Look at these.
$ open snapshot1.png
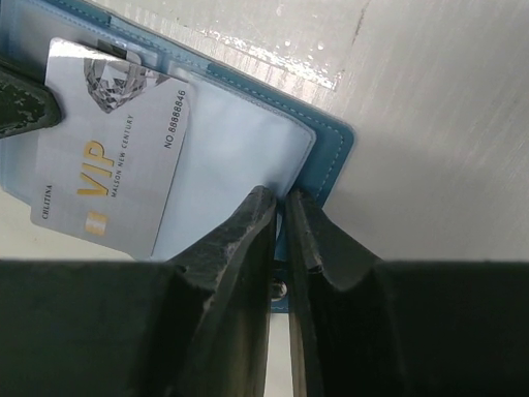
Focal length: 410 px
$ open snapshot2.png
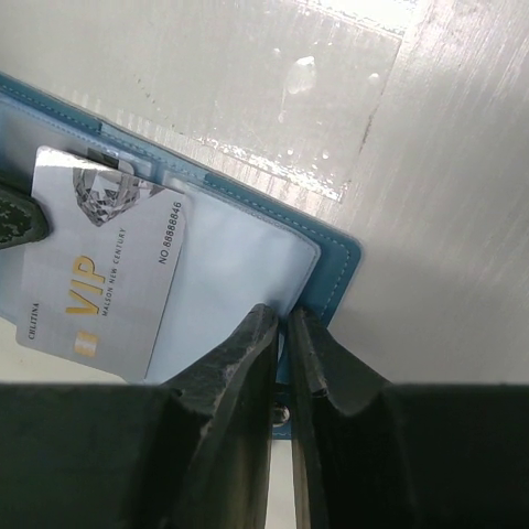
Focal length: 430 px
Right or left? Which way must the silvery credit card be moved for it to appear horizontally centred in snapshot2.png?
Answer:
right
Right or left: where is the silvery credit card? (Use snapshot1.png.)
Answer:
left
